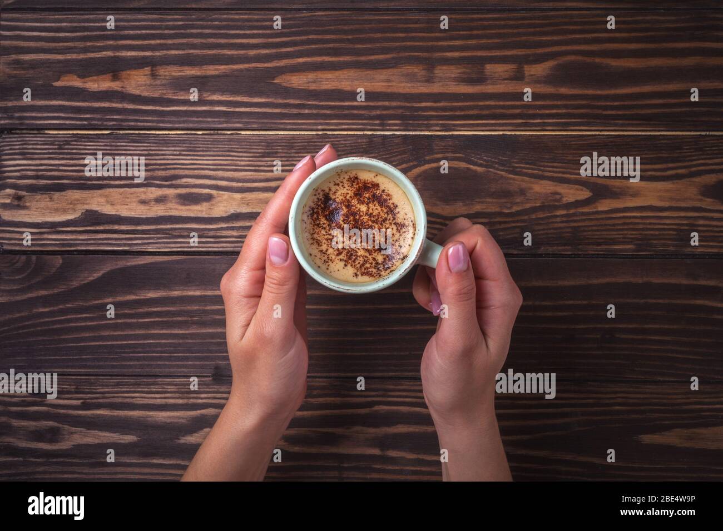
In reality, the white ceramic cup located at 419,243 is 8.5 centimeters wide.
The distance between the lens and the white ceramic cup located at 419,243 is 39.7 centimeters.
